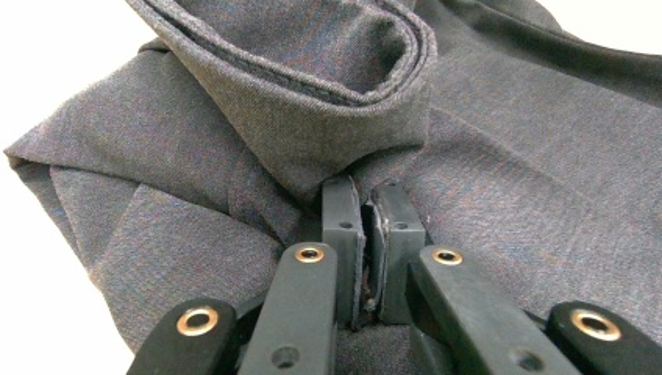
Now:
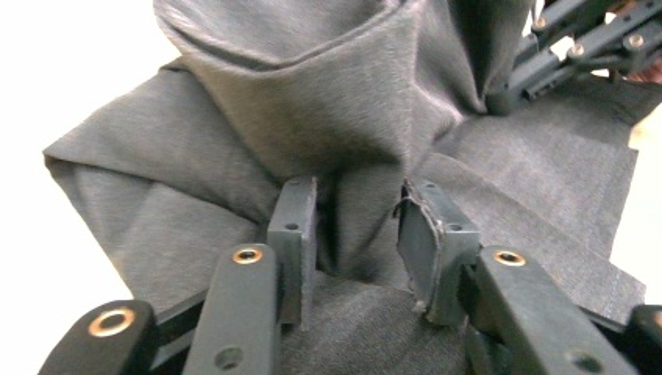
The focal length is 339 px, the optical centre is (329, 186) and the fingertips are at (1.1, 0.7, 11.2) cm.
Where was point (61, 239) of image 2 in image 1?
[32, 251]
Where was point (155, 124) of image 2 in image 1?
[142, 121]
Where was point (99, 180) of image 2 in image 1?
[73, 180]
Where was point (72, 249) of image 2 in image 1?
[45, 262]
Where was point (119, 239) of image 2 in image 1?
[101, 247]
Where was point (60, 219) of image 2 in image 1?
[30, 228]
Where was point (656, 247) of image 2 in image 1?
out of view
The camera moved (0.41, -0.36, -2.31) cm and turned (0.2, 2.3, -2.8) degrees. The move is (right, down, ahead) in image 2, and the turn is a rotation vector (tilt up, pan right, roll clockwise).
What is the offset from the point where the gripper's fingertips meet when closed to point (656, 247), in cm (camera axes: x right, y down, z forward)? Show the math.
In image 1: out of view, so can't triangulate
Estimated depth ≈ 19.3 cm
Right of the camera ≈ 18.8 cm
Down from the camera ≈ 3.5 cm
From the fingertips = (right, down, depth) - fingertips = (18.8, 3.5, 19.3) - (1.1, 0.7, 11.2) = (17.7, 2.8, 8.1) cm
Is that point where the fingertips would close? no
